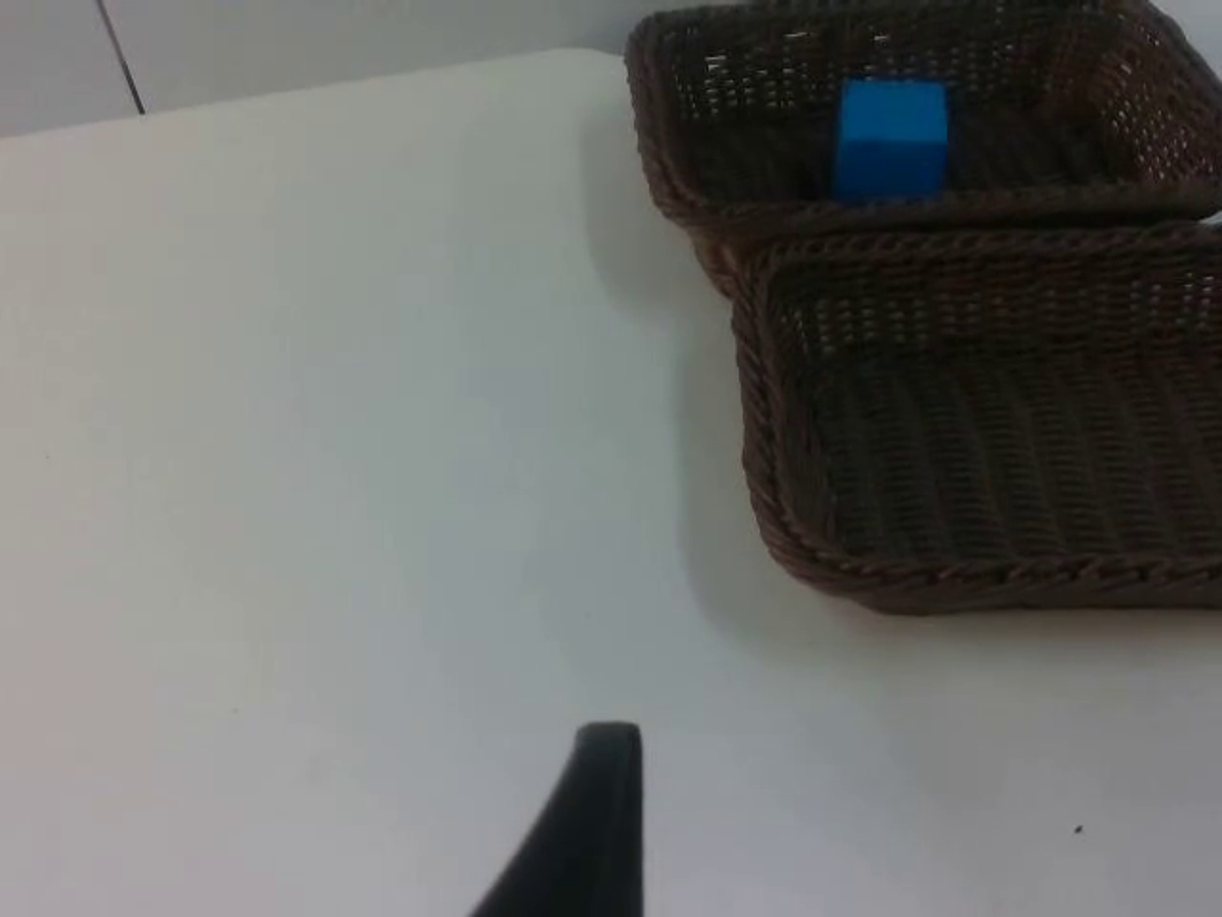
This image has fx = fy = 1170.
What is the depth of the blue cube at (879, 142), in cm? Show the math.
Actual size ≈ 5.1 cm
Opposite edges: (837, 142), (946, 142)
Apparent size = 946 − 837 = 109 px
Depth = focal length × actual size / apparent size = 1170 × 5.1 / 109 = 54.7 cm
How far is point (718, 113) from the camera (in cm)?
65.9
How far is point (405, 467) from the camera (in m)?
0.522
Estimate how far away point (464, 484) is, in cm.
51.5
